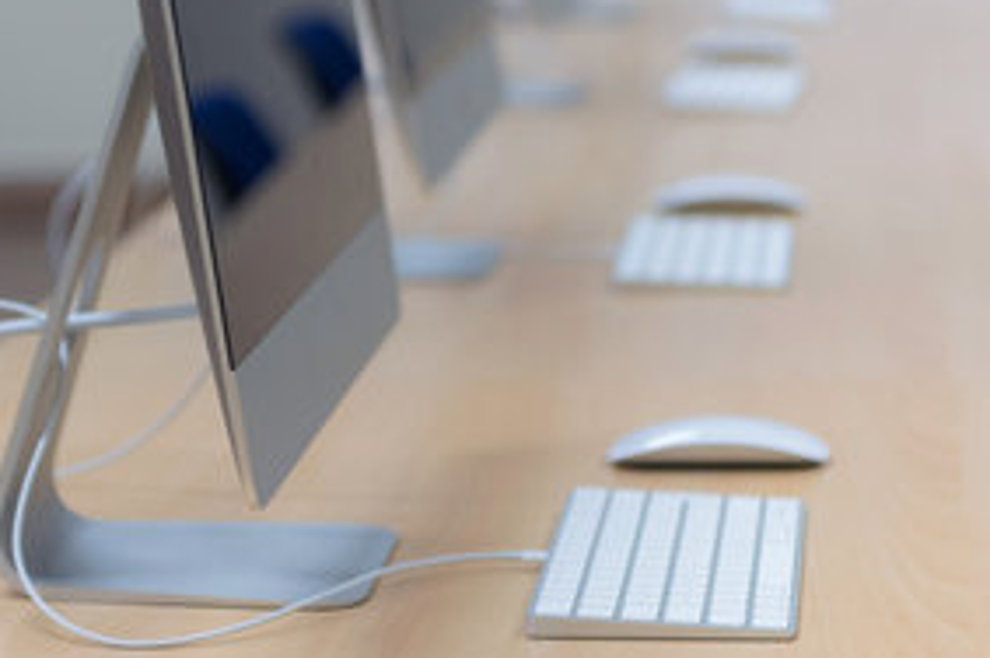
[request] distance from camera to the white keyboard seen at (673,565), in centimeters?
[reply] 137.9 centimeters from the camera.
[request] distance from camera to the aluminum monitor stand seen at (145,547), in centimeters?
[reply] 143.3 centimeters from the camera.
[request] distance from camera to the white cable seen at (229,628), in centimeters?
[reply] 135.2 centimeters from the camera.
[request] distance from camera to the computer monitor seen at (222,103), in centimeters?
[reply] 129.7 centimeters from the camera.
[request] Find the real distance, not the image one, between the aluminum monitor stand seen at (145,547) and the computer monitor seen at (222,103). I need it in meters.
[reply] I get 0.245 meters.
